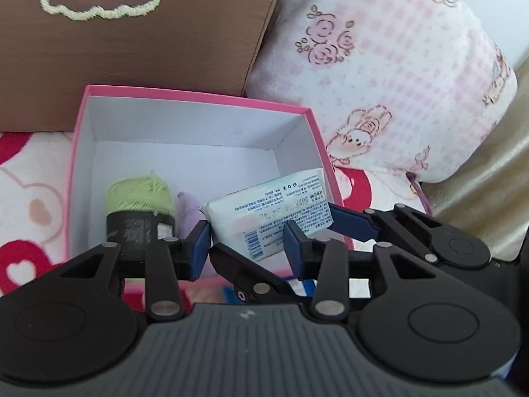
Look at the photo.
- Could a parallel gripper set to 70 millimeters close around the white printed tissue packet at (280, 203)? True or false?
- true
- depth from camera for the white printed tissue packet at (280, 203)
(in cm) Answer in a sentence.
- From the viewpoint of this photo, the white printed tissue packet at (280, 203) is 16.1 centimeters away.
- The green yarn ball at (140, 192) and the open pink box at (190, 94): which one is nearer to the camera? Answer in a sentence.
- In the comparison between the green yarn ball at (140, 192) and the open pink box at (190, 94), the closer to the camera is the green yarn ball.
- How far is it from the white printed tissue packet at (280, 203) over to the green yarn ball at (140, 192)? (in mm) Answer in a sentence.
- A string stretched from the white printed tissue packet at (280, 203) to the green yarn ball at (140, 192) would measure 164 millimeters.
